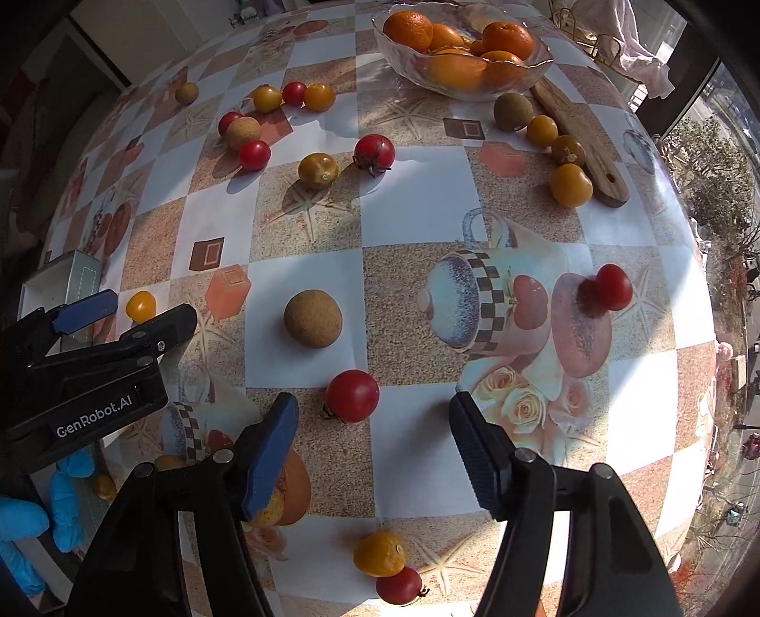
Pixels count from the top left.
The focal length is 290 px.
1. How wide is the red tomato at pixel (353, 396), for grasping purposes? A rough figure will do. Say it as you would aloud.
twenty-two millimetres
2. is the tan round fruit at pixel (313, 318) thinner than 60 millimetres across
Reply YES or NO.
YES
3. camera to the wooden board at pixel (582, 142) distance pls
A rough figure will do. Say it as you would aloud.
one hundred twenty-seven millimetres
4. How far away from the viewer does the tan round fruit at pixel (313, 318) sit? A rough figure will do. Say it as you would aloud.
one hundred sixteen millimetres
